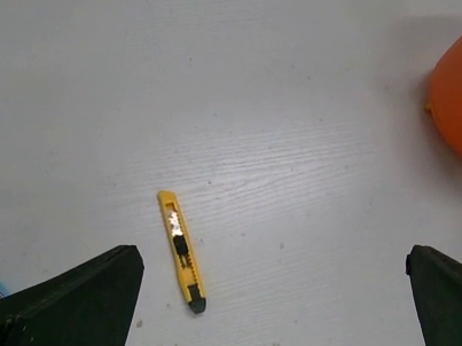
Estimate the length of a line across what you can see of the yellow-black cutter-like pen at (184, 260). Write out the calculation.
Real size ≈ 10.1 cm
Edges: (168, 192), (198, 313)
Apparent size = √((198 - 168)² + (313 - 192)²) = 125 px
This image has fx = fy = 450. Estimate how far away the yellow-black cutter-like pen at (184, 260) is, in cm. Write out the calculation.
Depth = focal length · real size / apparent size = 450 · 10.1 / 125 = 36.4 cm
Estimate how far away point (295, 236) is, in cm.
39.2
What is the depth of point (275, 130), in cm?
41.3
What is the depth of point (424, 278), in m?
0.136
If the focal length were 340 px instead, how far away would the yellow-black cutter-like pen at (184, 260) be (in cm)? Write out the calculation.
Depth = focal length · real size / apparent size = 340 · 10.1 / 125 = 27.5 cm
